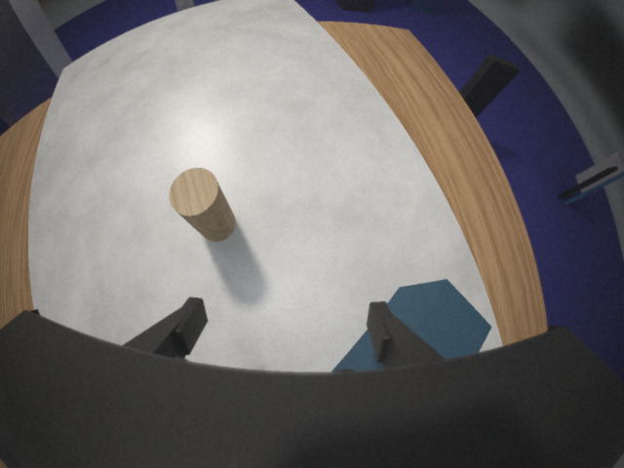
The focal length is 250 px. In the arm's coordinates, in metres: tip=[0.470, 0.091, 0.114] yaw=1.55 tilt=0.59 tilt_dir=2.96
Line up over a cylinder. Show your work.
Cylinder: pixel (203, 204)
Spot straight below the gripper: (283, 309)
Error right in the image ≈ -0.039 m
Error up in the image ≈ 0.047 m
Image right, in the arm's axes = (cos(yaw), sin(yaw)) = (cos(1.55), sin(1.55)) = (0.021, 1.000)
Image up, in the arm's axes = (-sin(yaw), cos(yaw)) = (-1.000, 0.021)
Move = error right × image right + error up × image up = -0.039 × (0.021, 1.000) + 0.047 × (-1.000, 0.021) = (-0.048, -0.038) m
Goal = tip + move = (0.470, 0.091) + (-0.048, -0.038) = (0.422, 0.053) m
Distance to move = √((-0.048)² + (-0.038)²) = 0.061 m
Lined up before moving (within 0.02 m)? 0.061 ≥ 0.02, so no
